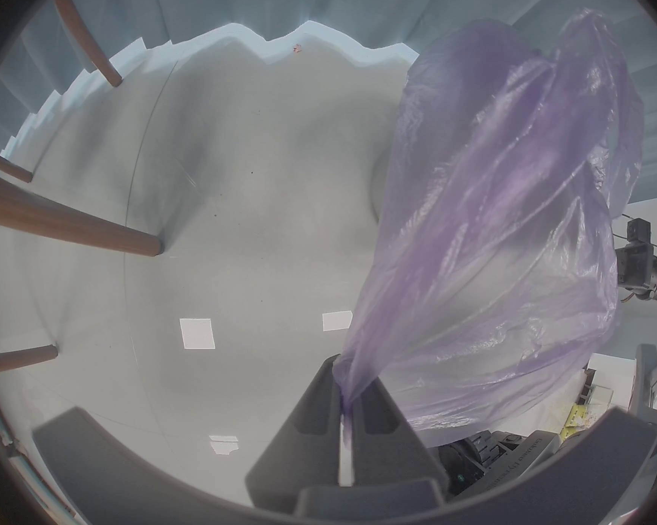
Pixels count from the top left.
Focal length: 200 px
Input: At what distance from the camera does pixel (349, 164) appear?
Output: 27.7 centimetres.
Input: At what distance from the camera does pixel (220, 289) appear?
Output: 23.7 centimetres.
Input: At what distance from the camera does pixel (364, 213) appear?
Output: 28.0 centimetres.
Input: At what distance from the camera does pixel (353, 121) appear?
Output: 27.9 centimetres.
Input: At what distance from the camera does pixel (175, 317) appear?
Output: 22.0 centimetres.
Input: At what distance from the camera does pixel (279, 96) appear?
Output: 25.4 centimetres.
